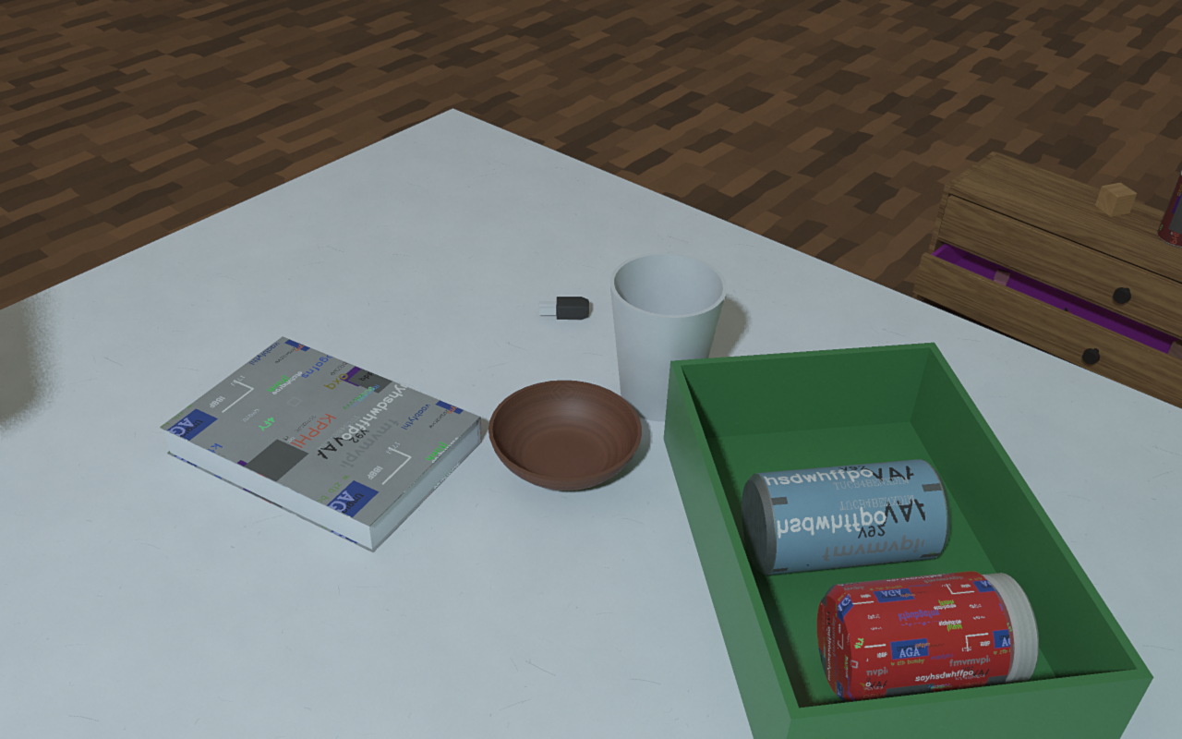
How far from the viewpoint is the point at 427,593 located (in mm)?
717

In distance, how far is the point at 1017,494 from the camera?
707 millimetres

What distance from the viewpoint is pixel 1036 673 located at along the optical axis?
2.222 ft

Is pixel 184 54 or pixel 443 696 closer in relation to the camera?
pixel 443 696

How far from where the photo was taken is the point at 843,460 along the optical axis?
82.4cm

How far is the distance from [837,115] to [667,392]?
8.978 feet

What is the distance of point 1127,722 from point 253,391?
0.618 m

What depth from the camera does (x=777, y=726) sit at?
589mm

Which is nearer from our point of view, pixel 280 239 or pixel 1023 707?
pixel 1023 707

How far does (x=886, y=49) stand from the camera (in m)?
3.791

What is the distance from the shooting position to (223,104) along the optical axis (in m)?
3.308

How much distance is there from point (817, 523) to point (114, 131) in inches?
117.21

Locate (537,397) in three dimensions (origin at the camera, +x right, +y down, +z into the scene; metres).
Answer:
(-0.040, 0.021, 0.841)

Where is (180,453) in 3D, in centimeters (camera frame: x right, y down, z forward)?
(-29.8, 6.1, 80.7)

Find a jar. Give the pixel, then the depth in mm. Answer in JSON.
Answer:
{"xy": [925, 635], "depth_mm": 619}

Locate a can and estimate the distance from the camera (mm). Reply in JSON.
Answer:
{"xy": [845, 516], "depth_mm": 698}

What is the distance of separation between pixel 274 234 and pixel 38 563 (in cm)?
42.3

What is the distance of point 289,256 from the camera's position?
1029 millimetres

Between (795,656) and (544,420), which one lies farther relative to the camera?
(544,420)
